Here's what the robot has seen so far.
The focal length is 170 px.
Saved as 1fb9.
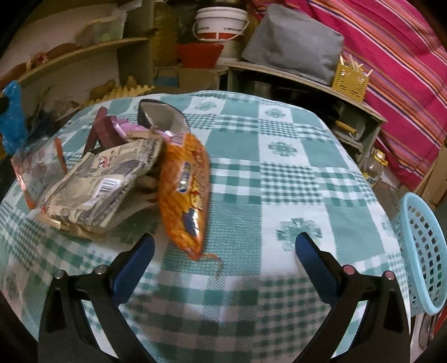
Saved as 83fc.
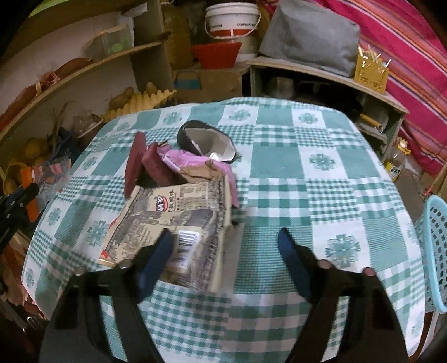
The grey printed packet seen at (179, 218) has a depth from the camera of 5.3 in.
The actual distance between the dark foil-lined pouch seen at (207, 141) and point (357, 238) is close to 9.1 in.
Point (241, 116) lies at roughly 14.2 in from the camera.
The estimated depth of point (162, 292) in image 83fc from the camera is 5.6 in.
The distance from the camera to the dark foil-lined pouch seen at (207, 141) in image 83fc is 8.7 in.
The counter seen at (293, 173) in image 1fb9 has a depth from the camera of 8.5 in.
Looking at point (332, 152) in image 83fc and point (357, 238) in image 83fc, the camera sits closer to point (357, 238) in image 83fc.
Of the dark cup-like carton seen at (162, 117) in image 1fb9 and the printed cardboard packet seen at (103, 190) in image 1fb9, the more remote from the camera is the dark cup-like carton.
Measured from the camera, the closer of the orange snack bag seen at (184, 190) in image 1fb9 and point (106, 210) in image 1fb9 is point (106, 210) in image 1fb9.
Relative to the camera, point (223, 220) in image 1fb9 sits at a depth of 6.3 in.
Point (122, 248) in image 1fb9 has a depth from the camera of 5.0 in.
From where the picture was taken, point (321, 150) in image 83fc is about 10.6 in away.
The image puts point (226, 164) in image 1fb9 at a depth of 8.6 in.
